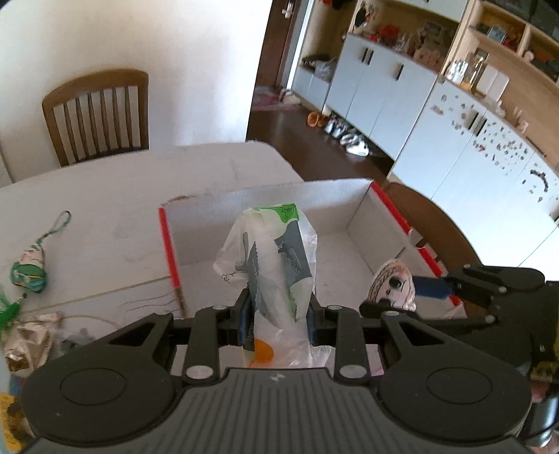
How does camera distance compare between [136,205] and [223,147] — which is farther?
[223,147]

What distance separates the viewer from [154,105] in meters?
0.986

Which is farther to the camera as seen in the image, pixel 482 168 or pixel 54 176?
pixel 482 168

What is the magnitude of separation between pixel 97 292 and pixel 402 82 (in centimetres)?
214.9

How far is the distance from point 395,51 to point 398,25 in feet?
1.677

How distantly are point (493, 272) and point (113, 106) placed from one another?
121.8cm

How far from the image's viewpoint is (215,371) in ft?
0.201

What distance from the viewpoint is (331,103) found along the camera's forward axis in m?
2.322

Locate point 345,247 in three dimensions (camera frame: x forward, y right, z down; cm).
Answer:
(40.7, 10.8, 2.3)

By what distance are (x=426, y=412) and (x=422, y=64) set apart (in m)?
2.131

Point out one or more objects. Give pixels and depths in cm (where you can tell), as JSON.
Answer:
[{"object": "clear plastic bag", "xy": [269, 258]}, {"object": "open white box", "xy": [360, 206], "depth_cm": 38.7}]

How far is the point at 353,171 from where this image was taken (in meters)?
2.028

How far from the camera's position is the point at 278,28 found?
2251mm

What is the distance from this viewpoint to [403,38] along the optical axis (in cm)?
165.0

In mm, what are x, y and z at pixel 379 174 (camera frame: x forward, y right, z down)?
(2092, 878, -506)

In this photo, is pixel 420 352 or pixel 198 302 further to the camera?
pixel 198 302

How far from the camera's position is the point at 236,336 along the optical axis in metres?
0.097

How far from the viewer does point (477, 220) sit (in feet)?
4.637
